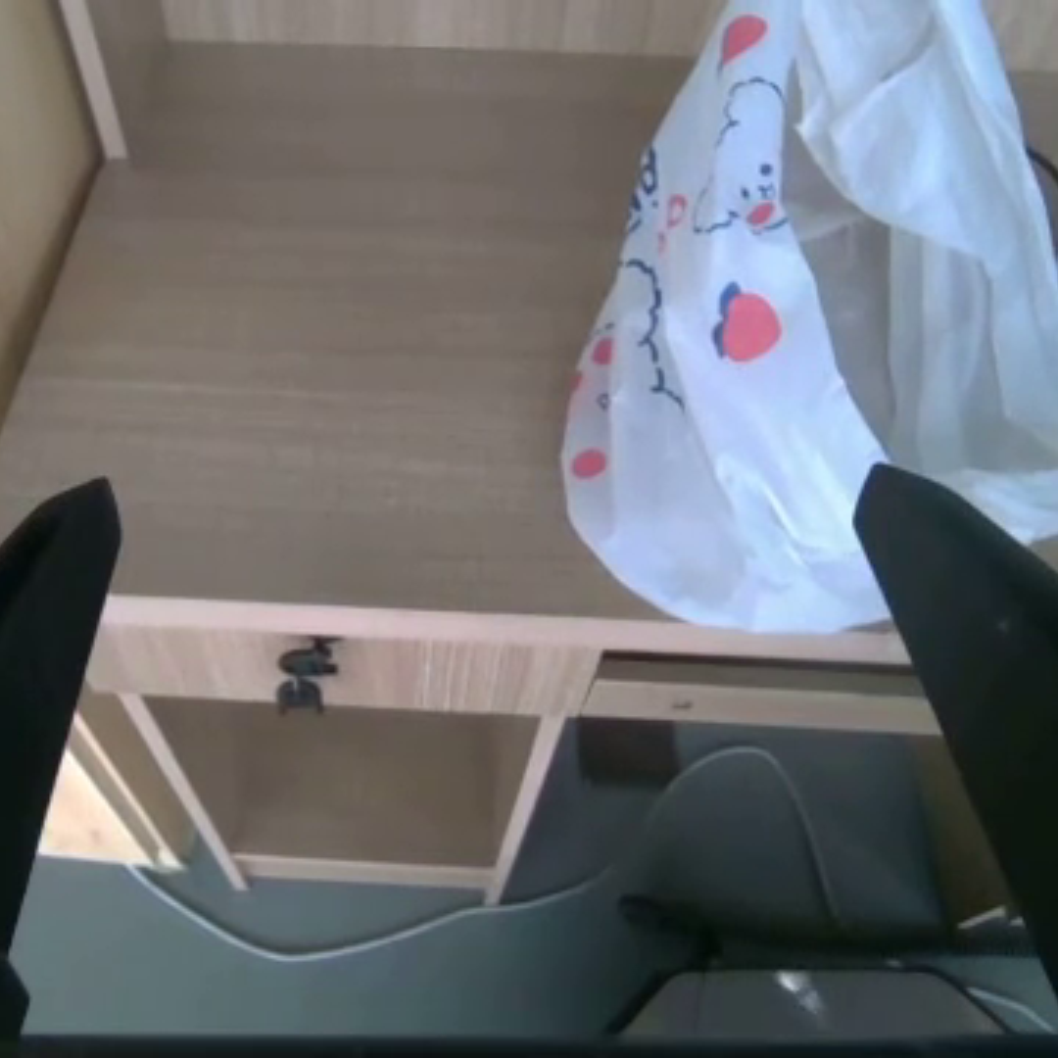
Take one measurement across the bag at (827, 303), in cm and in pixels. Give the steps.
Real size: about 24.2 cm
Edges: (575, 383), (1049, 234)
Size in the image = sqrt((1049 - 575)^2 + (383 - 234)^2) = 497 px
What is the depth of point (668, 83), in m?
0.698
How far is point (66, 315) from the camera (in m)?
0.559
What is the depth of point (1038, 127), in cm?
67.7
